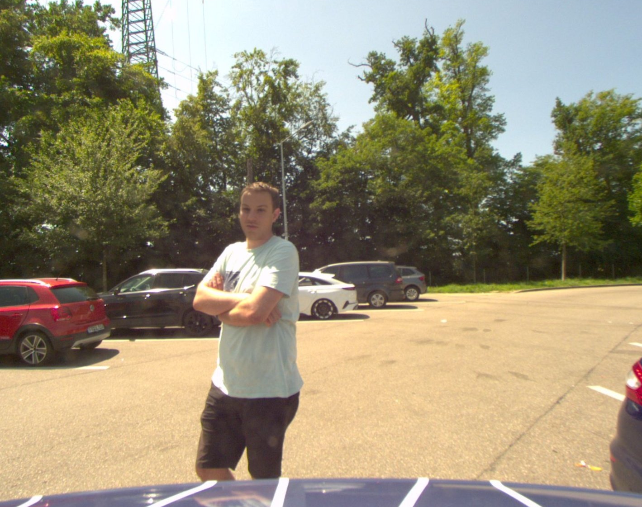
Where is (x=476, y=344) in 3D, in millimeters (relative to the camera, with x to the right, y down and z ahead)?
(3104, 1856, 8589)

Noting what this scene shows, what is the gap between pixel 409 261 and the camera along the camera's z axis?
31.1 meters

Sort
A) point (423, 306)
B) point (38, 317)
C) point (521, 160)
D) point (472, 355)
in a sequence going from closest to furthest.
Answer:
point (38, 317)
point (472, 355)
point (423, 306)
point (521, 160)

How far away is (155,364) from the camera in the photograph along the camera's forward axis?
7.14 m

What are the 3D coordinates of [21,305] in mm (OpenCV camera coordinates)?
(-5066, 878, 6488)

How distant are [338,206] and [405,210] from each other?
5.94 metres

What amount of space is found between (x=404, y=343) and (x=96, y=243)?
13.1m

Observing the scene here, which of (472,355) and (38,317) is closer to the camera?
(38,317)

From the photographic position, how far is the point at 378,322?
12119 millimetres

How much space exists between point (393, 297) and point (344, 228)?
490 inches

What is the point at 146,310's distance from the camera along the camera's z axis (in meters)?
9.11

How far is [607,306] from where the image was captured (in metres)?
15.3

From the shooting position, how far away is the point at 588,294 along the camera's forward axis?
2042 centimetres

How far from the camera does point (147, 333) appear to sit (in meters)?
9.19

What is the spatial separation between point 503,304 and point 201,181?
1888cm

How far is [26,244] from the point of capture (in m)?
16.0

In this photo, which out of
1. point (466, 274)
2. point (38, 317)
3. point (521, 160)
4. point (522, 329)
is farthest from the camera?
point (521, 160)

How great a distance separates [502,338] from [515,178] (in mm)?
31935

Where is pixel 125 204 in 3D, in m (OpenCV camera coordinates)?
(-7.97, -1.99, 16.15)

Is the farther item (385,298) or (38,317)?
(385,298)

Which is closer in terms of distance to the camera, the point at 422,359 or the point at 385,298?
the point at 422,359

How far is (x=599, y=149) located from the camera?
4094cm

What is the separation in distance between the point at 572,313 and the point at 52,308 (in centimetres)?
1421
